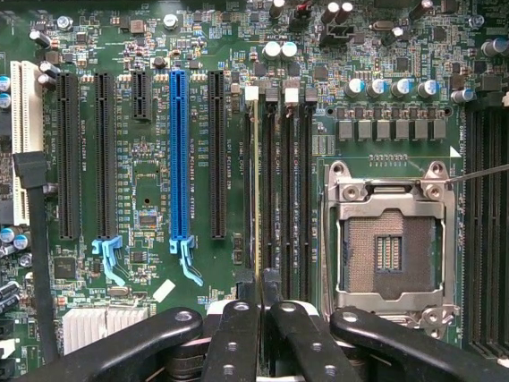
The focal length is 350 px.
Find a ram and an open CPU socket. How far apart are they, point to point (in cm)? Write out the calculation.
Ram: at (256, 185), depth ≈ 19.2 cm
Open CPU socket: at (391, 243), depth ≈ 19.7 cm
Difference across the image ≈ 8.3 cm
Depth difference = 19.7 − 19.2 = 0.5 cm
Straight-line distance = √(difference across the image² + depth difference²) = √(8.3² + 0.5²) = 8.3 cm
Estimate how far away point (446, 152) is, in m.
0.20
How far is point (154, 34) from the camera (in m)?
0.20
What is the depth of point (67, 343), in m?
0.19
